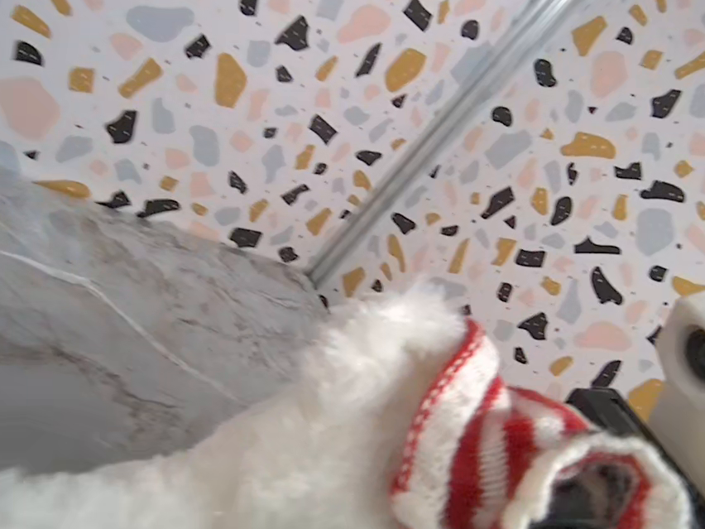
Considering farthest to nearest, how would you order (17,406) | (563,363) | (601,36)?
(601,36), (563,363), (17,406)

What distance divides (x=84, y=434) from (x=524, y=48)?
76.7 centimetres

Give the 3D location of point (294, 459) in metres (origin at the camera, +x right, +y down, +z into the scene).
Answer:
(-0.016, 0.054, 0.157)

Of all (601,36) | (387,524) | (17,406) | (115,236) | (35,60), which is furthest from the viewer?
(601,36)

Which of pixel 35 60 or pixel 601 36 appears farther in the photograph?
pixel 601 36

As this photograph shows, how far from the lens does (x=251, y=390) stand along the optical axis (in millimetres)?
621

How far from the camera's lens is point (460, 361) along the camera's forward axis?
0.158 metres

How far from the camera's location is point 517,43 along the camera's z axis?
868 millimetres

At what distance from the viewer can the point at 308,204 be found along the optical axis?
0.893m

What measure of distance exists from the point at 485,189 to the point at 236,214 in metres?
0.381

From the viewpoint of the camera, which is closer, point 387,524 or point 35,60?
point 387,524

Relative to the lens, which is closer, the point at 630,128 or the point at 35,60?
the point at 35,60

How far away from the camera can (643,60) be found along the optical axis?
806 millimetres

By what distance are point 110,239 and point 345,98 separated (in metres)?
0.353

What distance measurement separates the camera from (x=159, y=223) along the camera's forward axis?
2.486 ft

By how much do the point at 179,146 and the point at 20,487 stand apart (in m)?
0.611

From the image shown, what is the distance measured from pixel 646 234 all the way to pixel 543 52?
1.007ft

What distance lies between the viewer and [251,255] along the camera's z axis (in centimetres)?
85.0

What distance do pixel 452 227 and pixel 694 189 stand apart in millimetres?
342

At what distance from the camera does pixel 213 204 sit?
79.7cm

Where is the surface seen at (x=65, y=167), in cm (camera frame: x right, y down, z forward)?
(-31.2, -9.3, 65.6)

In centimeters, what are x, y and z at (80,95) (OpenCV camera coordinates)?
(-27.4, -15.4, 61.7)

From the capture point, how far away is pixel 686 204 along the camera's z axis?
2.433ft
